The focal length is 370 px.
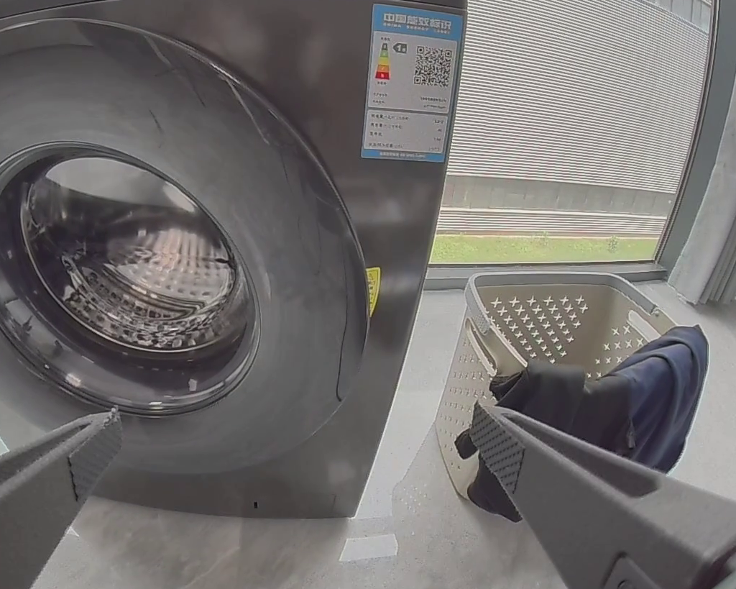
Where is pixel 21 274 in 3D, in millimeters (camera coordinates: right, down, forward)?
(-388, -7, 313)

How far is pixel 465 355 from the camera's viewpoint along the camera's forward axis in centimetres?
65.7

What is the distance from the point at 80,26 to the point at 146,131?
0.082 m

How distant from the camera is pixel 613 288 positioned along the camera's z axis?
28.61 inches

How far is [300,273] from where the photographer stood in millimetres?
276

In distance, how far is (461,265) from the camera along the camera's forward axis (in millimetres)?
1356

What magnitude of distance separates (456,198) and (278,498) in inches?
39.77

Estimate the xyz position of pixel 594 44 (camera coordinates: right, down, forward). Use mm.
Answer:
(800, -776, 1006)

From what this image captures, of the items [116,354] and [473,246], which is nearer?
[116,354]

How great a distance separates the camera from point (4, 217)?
0.825ft

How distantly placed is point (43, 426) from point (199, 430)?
0.216 m

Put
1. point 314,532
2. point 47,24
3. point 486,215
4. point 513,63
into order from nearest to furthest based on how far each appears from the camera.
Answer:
point 47,24, point 314,532, point 513,63, point 486,215

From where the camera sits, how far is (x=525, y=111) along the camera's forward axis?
109.1 cm

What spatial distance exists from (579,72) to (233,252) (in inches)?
51.97

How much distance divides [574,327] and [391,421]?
0.435 metres

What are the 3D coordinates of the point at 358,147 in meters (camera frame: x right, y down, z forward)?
(-0.005, -0.106, 0.261)

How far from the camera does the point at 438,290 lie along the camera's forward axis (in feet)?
4.238

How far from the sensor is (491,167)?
1.175m

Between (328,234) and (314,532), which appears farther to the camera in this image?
(314,532)

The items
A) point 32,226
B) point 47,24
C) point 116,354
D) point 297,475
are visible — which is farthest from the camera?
point 297,475

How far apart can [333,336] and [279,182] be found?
0.443 feet

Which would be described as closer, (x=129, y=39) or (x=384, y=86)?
(x=129, y=39)

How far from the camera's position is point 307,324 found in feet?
0.997
